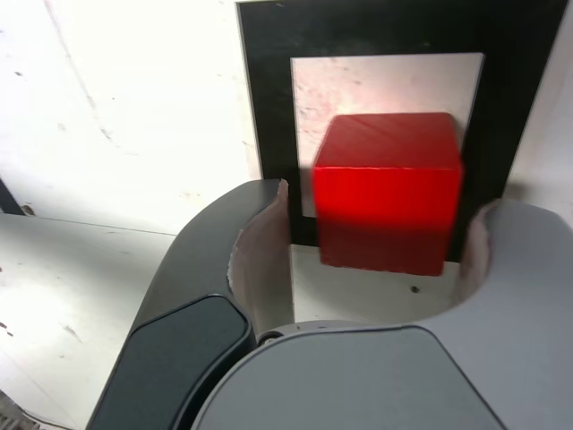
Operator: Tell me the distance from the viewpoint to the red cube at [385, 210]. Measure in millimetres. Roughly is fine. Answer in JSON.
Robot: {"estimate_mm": 104}
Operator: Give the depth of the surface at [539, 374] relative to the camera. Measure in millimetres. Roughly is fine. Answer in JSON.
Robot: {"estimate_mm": 52}
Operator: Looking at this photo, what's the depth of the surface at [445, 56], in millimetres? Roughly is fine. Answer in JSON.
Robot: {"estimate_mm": 110}
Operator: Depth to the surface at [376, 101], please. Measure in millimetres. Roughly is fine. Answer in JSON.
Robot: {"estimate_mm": 124}
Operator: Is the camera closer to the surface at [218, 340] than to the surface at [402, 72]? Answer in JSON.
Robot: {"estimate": true}
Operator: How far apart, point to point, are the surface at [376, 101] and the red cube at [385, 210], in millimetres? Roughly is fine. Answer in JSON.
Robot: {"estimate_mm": 44}
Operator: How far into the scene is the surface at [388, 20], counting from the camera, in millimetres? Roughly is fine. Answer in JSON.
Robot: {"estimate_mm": 108}
